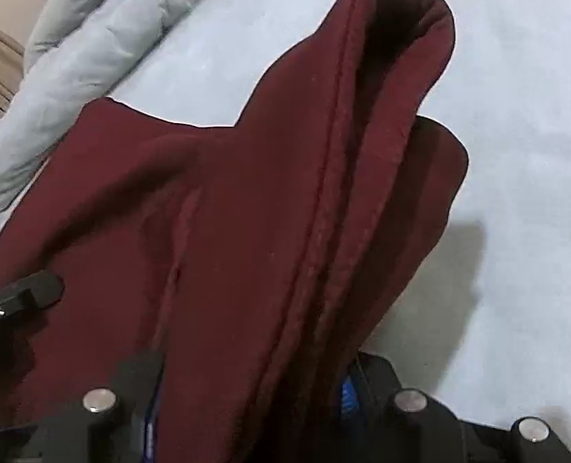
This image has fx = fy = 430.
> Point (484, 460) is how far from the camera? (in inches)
Roughly 2.7 inches from the viewpoint.
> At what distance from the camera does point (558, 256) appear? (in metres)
Approximately 0.195 metres.
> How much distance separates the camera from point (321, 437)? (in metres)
Point (321, 437) sits about 0.088 metres away.
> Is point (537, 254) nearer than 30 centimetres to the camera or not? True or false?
True
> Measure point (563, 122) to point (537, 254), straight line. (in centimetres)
Roughly 9.7 centimetres.
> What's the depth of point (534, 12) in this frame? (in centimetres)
I'd estimate 27.5 centimetres.
